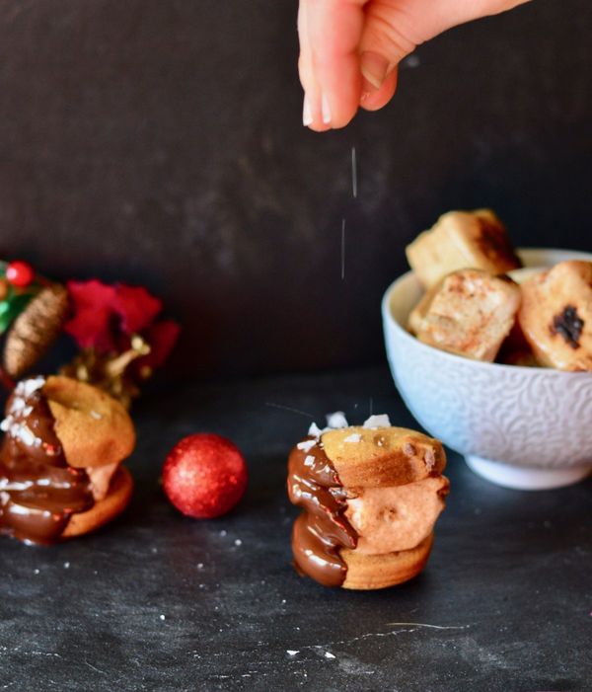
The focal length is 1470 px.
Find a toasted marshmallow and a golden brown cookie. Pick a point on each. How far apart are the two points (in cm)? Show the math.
Toasted marshmallow: at (462, 247), depth ≈ 57.9 cm
Golden brown cookie: at (365, 503), depth ≈ 49.8 cm
Offset across the image ≈ 10.1 cm
Depth offset = 57.9 - 49.8 = 8.1 cm
Straight-line distance = sqrt(offset across the image^2 + depth offset^2) = sqrt(10.1^2 + 8.1^2) = 12.9 cm
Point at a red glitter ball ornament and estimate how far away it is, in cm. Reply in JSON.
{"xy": [204, 476], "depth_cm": 54.6}
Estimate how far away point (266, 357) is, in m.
0.666
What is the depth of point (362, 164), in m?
0.634
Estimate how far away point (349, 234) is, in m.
0.644
